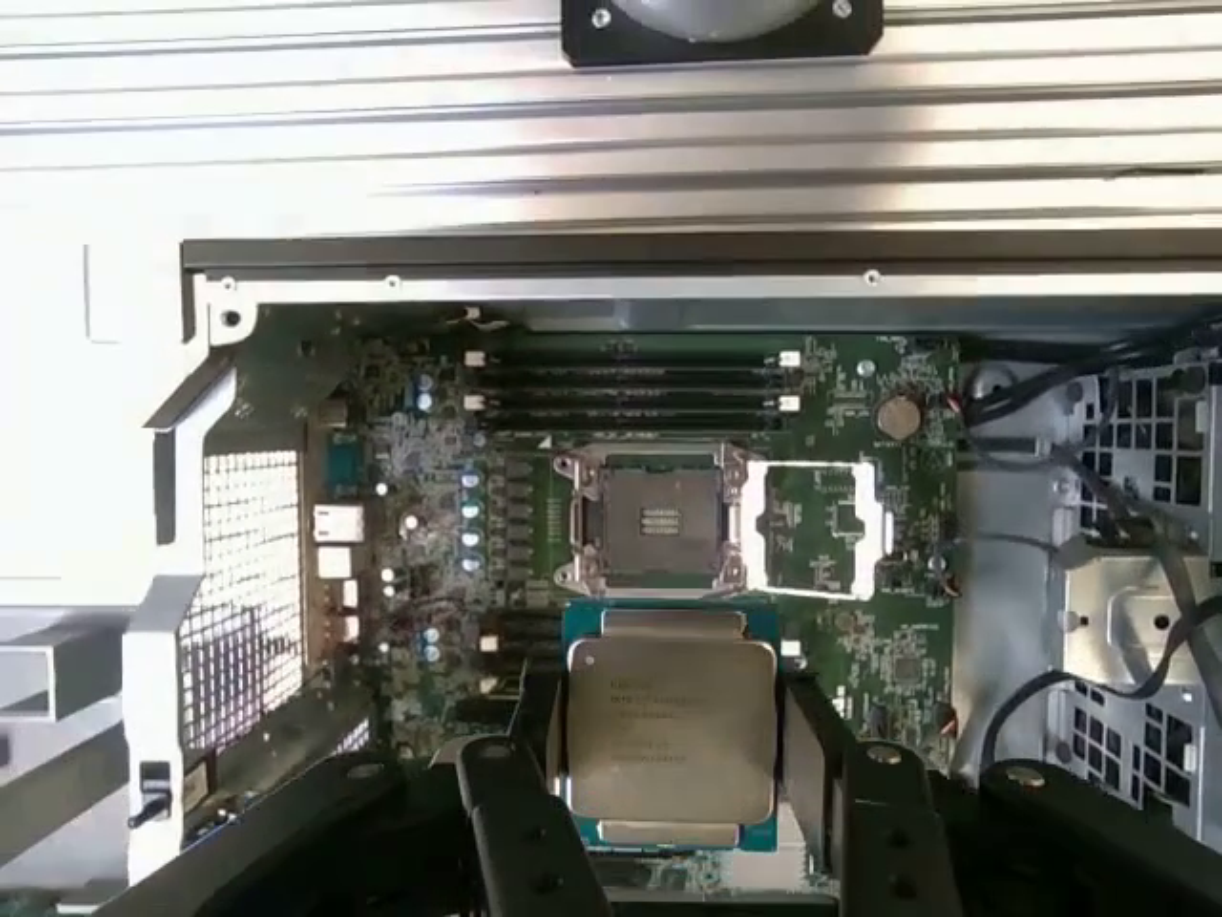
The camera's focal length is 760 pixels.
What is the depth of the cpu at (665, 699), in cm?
15.7
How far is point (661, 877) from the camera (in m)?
0.381
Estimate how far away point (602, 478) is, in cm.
37.0
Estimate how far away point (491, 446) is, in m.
0.373
